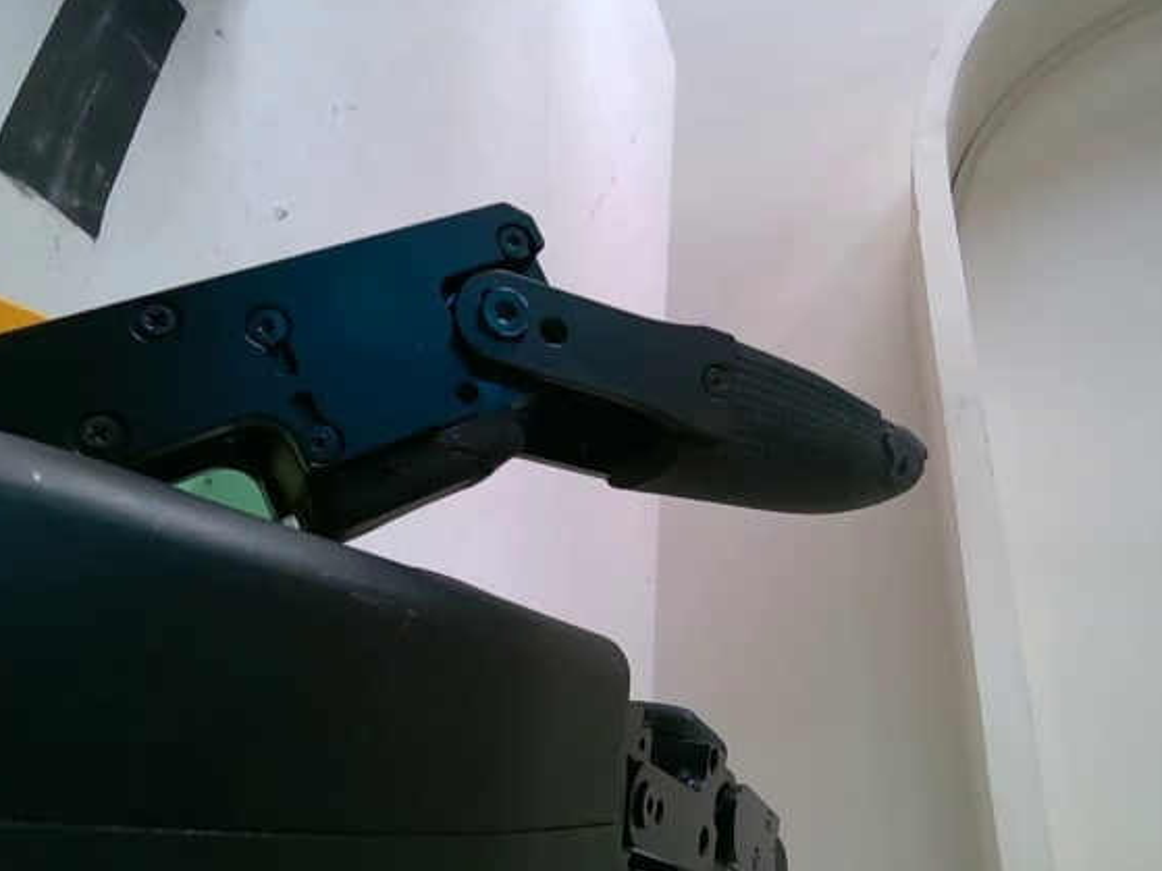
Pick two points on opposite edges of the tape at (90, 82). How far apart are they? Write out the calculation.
Actual span ≈ 2.9 cm
Edges: (34, 61), (144, 105)
Span in the image = √((144 − 34)² + (105 − 61)²) = 118 px
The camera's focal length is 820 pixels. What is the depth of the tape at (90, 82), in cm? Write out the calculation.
Depth = focal length × actual span ÷ span in the image = 820 × 2.9 ÷ 118 = 20.2 cm
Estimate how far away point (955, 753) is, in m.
0.589
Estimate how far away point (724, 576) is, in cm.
69.6
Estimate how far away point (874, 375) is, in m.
0.730
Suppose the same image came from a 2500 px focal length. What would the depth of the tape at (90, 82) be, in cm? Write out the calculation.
Depth = focal length × actual span ÷ span in the image = 2500 × 2.9 ÷ 118 = 61.4 cm
